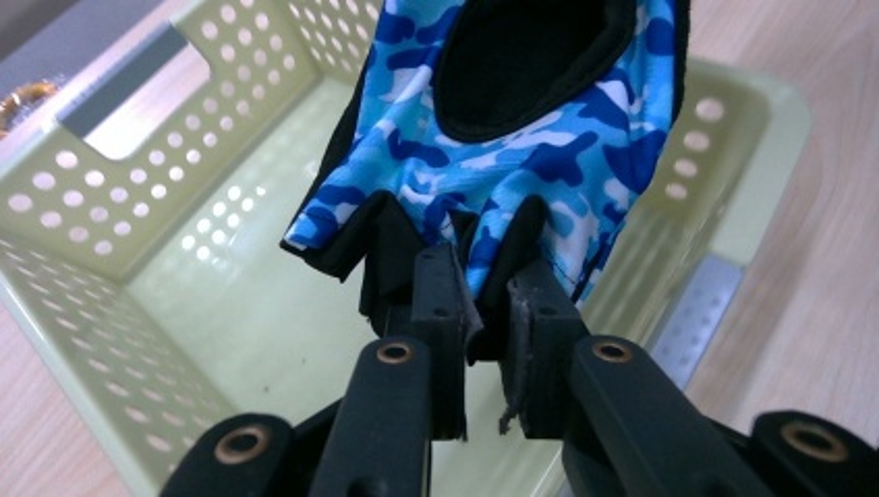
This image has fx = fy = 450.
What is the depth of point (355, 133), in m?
0.10
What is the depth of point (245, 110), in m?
0.30
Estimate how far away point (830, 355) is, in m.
0.17
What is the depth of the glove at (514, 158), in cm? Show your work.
Actual size ≈ 6.3 cm
Endpoints: (354, 89), (628, 207)
Apparent size = √((628 - 354)² + (207 - 89)²) = 298 px
Depth = focal length · actual size / apparent size = 450 · 6.3 / 298 = 9.5 cm
